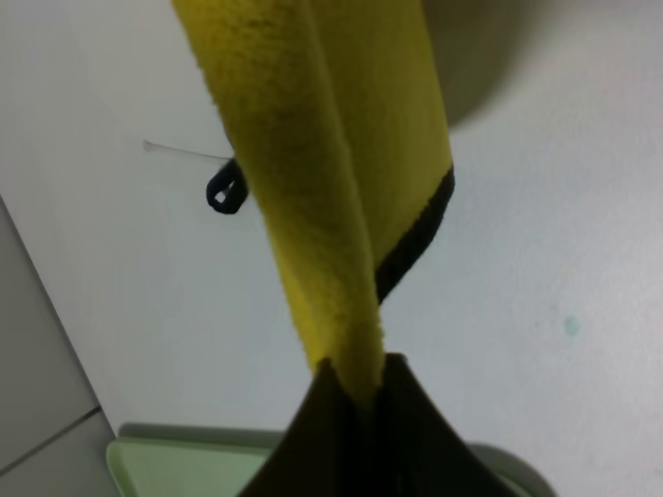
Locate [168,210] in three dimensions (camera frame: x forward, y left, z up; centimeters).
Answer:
(40.2, 10.3, 2.2)

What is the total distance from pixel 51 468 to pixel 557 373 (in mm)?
458

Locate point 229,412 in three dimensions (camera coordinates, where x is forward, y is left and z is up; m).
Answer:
(0.455, 0.073, -0.120)

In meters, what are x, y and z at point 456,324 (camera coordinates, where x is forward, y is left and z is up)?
(0.306, -0.061, -0.038)

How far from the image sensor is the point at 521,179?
25.8 cm

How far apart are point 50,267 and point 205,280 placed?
189mm

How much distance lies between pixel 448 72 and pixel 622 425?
0.169 m

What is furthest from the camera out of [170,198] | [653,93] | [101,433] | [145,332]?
[101,433]

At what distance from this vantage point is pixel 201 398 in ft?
1.541

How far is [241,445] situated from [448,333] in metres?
0.219

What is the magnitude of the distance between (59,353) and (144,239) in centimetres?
19.7

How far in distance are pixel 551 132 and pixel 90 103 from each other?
0.290m

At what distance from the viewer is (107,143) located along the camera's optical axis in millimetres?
411

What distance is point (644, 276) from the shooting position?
0.245 metres

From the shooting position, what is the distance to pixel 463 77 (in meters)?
0.255

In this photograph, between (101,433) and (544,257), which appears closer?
(544,257)

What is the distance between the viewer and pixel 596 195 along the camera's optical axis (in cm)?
24.3

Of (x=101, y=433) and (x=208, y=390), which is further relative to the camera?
(x=101, y=433)

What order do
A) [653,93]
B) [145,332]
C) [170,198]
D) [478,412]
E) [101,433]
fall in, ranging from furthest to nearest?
[101,433] > [145,332] > [170,198] > [478,412] > [653,93]

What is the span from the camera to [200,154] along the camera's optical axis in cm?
36.4

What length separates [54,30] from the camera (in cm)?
39.5

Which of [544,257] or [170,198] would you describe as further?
[170,198]

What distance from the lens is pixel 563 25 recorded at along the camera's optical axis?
8.89 inches
